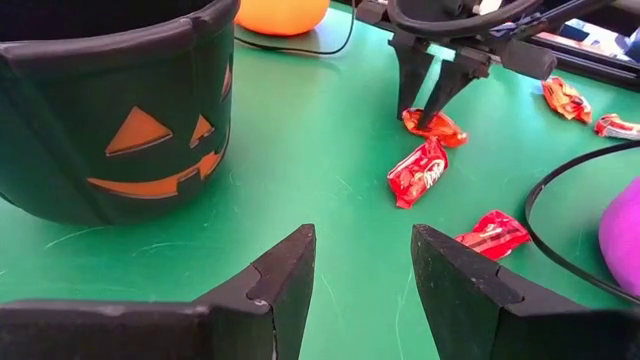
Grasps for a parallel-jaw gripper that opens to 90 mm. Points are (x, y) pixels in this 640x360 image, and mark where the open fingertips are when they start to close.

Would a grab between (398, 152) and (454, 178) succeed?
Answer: Yes

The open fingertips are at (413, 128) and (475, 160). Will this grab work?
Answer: No

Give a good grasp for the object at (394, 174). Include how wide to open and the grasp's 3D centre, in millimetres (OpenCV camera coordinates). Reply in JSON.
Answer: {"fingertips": [[392, 158], [443, 193]], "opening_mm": 55, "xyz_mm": [85, -7, 290]}

